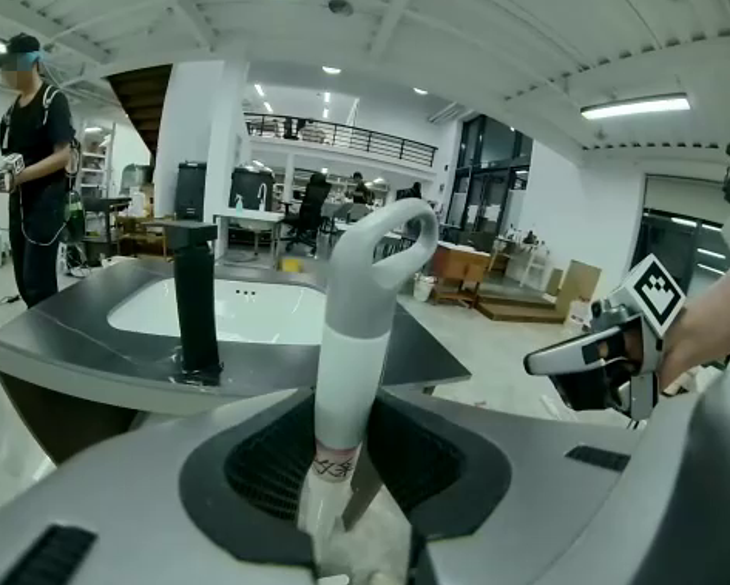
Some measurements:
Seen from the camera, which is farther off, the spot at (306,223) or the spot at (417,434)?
the spot at (306,223)
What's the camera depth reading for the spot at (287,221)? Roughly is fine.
9 feet
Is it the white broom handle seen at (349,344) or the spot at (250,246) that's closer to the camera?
the white broom handle seen at (349,344)
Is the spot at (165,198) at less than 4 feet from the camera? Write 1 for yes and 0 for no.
0
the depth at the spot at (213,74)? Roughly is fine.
6 feet
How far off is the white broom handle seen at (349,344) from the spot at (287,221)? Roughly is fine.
10 feet
